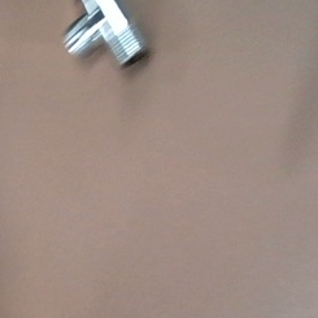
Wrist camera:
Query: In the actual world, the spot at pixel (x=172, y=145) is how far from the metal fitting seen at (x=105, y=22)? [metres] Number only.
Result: 0.075
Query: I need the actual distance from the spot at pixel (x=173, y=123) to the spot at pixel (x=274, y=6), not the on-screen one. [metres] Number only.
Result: 0.076
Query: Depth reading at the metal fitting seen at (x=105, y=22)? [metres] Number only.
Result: 0.277
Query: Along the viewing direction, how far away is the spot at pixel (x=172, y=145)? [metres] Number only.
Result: 0.288
